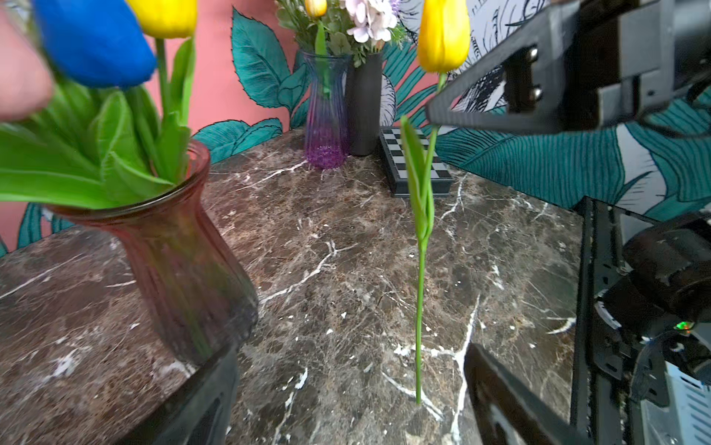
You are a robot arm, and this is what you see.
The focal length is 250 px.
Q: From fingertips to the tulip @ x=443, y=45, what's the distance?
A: The distance from the fingertips to the tulip @ x=443, y=45 is 0.169 m.
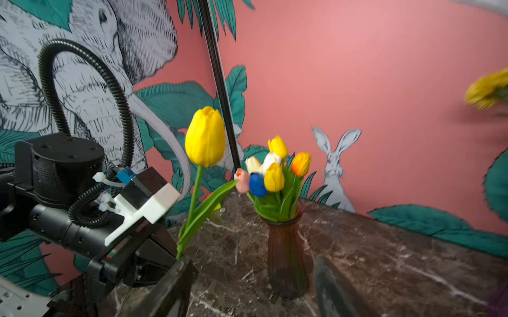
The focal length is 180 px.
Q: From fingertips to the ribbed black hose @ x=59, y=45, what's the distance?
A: The distance from the fingertips to the ribbed black hose @ x=59, y=45 is 0.228 m.
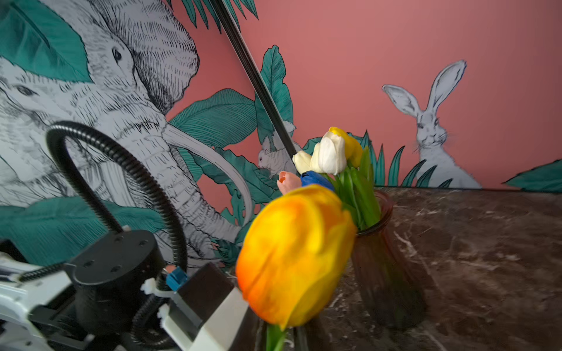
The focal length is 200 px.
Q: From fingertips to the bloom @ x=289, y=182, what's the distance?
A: The distance from the fingertips to the bloom @ x=289, y=182 is 0.162 m.
